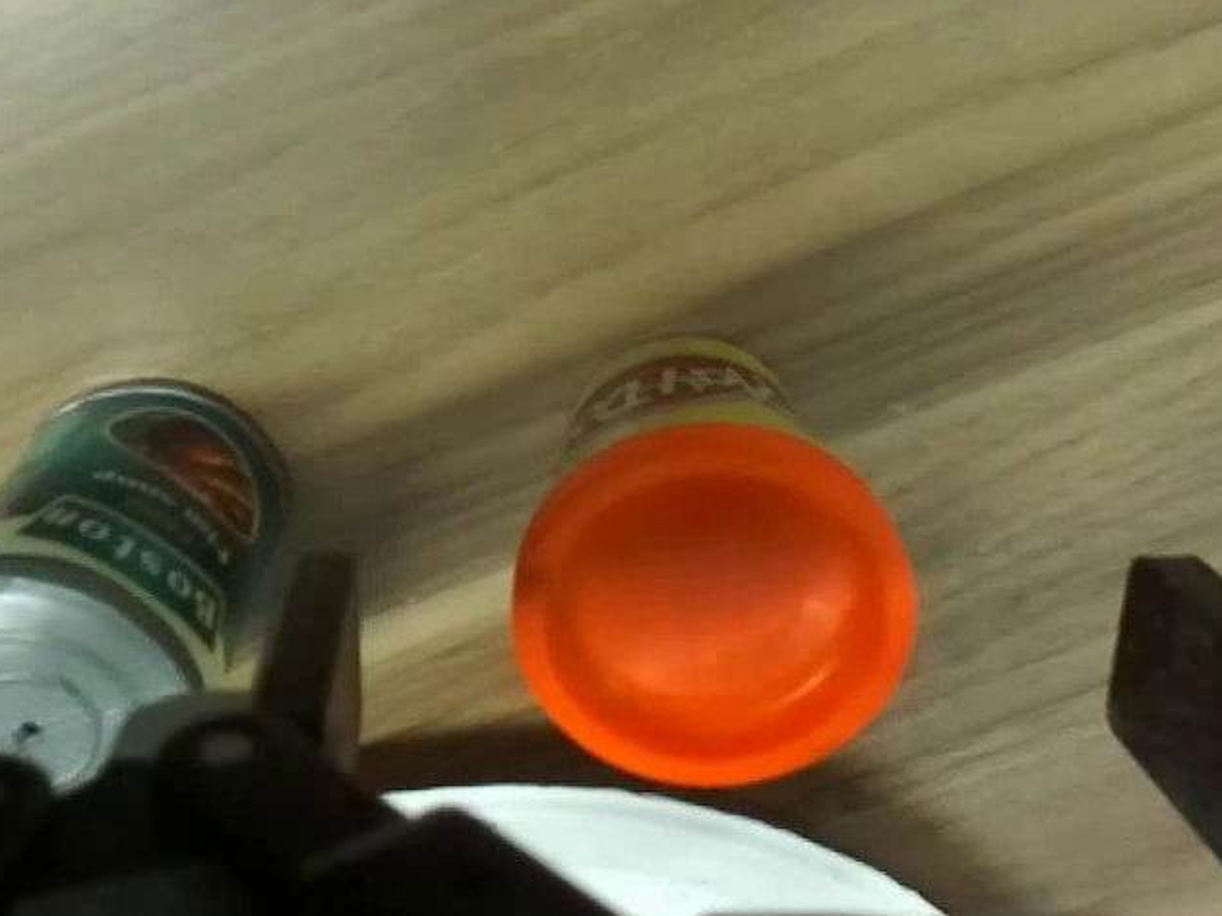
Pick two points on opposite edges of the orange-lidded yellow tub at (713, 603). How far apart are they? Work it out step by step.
Physical size ≈ 5.1 cm
Edge pixels: (544, 713), (843, 461)
Size in the image = √((843 - 544)² + (713 - 461)²) = 391 px
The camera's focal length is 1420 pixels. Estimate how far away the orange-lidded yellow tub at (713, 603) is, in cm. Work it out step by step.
Distance from the camera = focal length × physical size / size in the image = 1420 × 5.1 / 391 = 18.5 cm
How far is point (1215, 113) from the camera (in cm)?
20.5
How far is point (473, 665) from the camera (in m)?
0.251
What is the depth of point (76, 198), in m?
0.221
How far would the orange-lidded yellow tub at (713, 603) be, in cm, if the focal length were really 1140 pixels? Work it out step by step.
Distance from the camera = focal length × physical size / size in the image = 1140 × 5.1 / 391 = 14.9 cm
